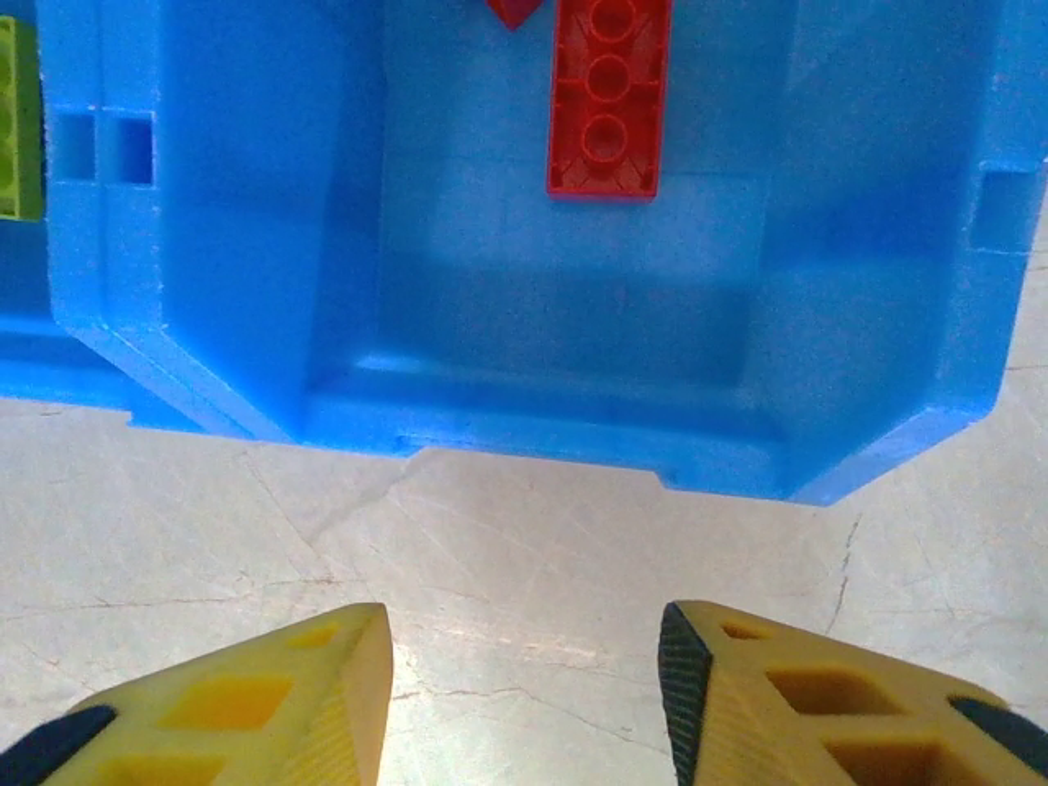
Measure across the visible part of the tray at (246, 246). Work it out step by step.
Actual size ≈ 16.3 cm
Edges: (48, 252), (1027, 252)
Size in the image = 1027 - 48 = 979 px
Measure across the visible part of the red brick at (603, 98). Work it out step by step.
Actual size ≈ 3.1 cm
Edges: (552, 96), (664, 102)
Size in the image = sqrt((664 - 552)^2 + (102 - 96)^2) = 112 px
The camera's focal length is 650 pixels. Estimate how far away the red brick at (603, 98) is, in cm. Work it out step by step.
Depth = focal length * actual size / size in the image = 650 * 3.1 / 112 = 18.0 cm
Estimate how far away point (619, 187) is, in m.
0.186
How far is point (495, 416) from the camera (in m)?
0.169
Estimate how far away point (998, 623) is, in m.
0.216
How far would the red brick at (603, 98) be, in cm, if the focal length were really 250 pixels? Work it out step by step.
Depth = focal length * actual size / size in the image = 250 * 3.1 / 112 = 6.9 cm
